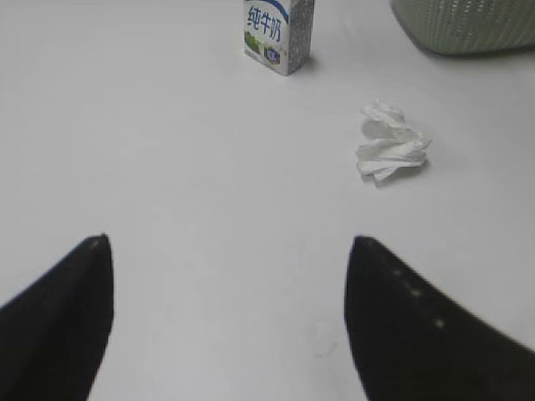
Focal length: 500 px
1. Horizontally in the frame, is the basket at x=488, y=11 to the right or left of the hand?
Right
2. Would a 20 inches forward shift leave the gripper's fingertips short of the basket at x=488, y=11? Answer yes or no.
No
